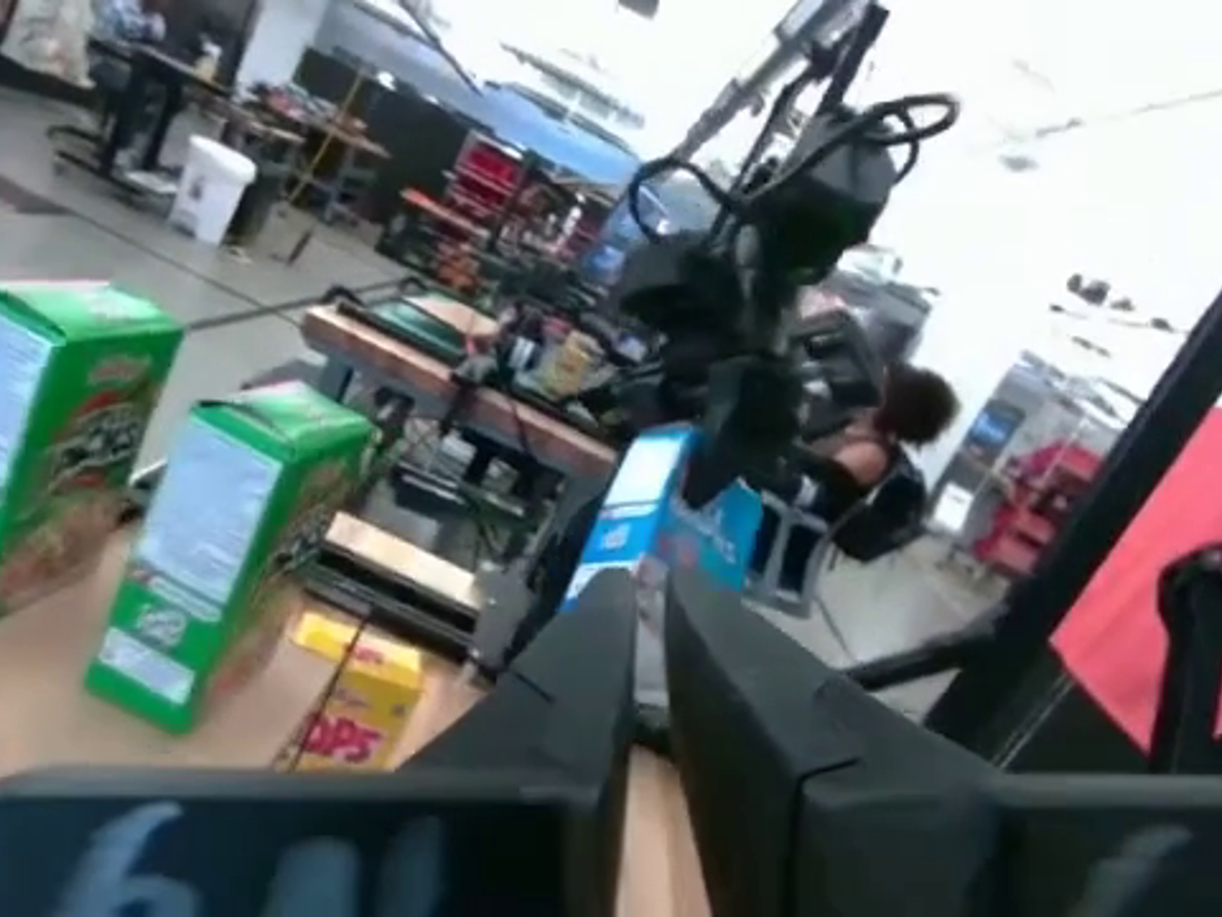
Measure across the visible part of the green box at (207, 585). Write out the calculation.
Physical size ≈ 13.5 cm
Endpoints: (144, 716), (304, 386)
Size in pixels = √((304 - 144)² + (716 - 386)²) = 367 px
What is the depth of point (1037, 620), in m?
0.702
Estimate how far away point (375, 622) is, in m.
0.721
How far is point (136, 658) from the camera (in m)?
0.295
